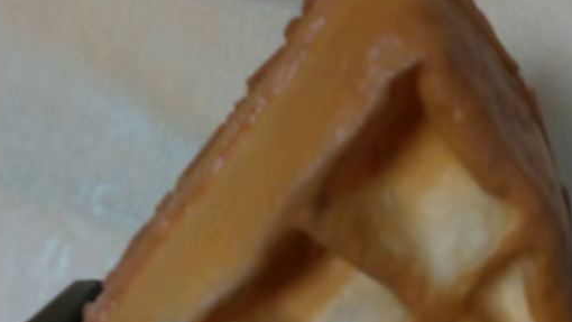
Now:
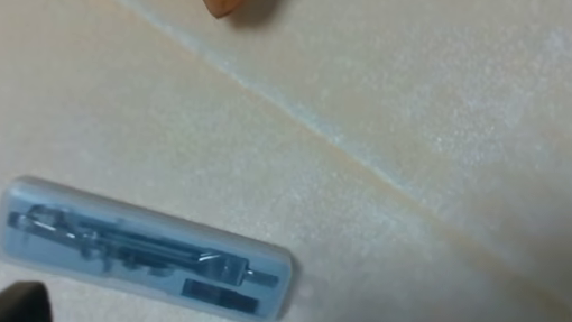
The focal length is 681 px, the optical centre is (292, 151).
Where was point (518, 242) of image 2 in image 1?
out of view
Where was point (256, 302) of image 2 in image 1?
out of view
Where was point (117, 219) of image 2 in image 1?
out of view
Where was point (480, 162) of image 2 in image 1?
out of view
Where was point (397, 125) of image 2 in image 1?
out of view
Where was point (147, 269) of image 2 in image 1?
out of view
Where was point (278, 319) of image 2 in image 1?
out of view
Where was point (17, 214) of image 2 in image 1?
out of view
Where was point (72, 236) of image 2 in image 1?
out of view
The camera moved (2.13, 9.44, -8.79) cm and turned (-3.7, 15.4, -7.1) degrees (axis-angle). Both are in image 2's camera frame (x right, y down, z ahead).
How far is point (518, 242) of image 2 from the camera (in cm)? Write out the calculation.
In image 1: out of view, so can't triangulate
Depth by eye: about 31.9 cm
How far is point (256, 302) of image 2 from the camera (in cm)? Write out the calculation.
In image 1: out of view, so can't triangulate
Depth by eye: about 30.3 cm
